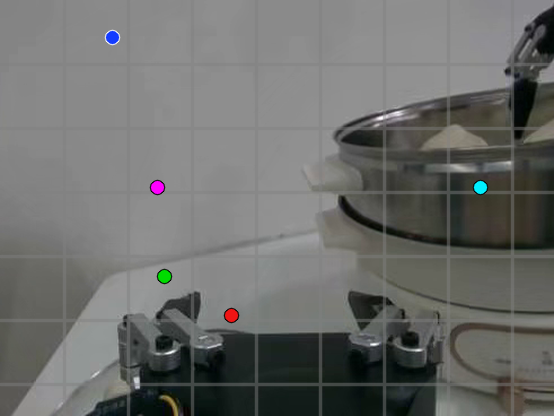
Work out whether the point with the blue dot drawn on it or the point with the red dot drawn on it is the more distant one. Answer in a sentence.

The point with the blue dot drawn on it.

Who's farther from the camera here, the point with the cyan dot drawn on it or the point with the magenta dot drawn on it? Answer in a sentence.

Farther: the point with the magenta dot drawn on it

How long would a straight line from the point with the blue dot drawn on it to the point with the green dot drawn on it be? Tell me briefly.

Estimated: 40.7 cm.

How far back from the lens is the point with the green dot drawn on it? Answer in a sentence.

I'd estimate 64.1 cm.

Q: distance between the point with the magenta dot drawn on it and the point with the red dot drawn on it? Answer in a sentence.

I get 29.5 cm.

